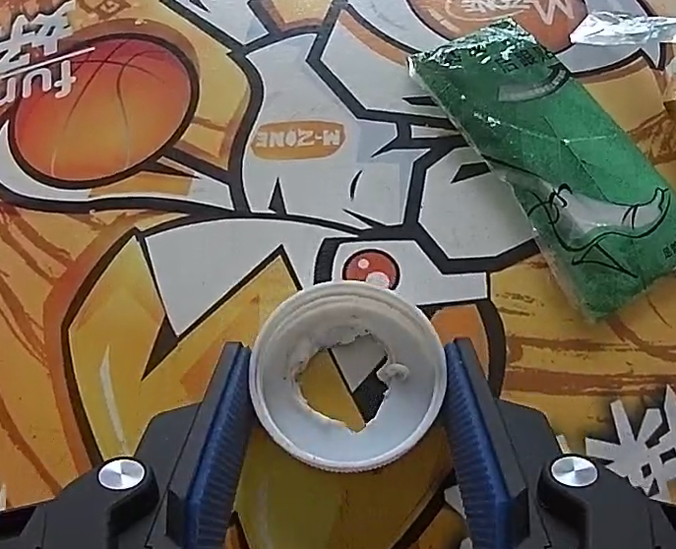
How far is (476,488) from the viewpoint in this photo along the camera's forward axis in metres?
0.088

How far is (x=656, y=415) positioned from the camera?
0.419ft

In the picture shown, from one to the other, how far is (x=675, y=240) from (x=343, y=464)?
0.327 feet

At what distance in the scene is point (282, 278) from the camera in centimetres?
14.1

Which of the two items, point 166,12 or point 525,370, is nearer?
point 525,370

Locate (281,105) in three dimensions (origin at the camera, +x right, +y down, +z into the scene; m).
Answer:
(-0.016, -0.046, 0.162)

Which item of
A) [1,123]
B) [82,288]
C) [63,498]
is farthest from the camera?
[1,123]

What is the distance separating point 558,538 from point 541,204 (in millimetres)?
90

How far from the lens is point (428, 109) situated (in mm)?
161

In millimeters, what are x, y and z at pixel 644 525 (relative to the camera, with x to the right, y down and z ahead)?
(39, 34, 67)

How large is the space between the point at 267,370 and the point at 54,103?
0.106 m

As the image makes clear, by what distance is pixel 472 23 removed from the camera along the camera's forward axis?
0.176 m

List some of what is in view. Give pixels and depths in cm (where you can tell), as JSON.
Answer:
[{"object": "green printed plastic packet", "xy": [559, 172], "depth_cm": 14.4}, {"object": "white plastic ring lid", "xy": [347, 386]}]

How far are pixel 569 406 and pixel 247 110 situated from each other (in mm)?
113

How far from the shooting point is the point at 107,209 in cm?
14.8

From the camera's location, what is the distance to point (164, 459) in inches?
3.50

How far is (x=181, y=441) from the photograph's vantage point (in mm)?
93

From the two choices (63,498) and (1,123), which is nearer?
(63,498)
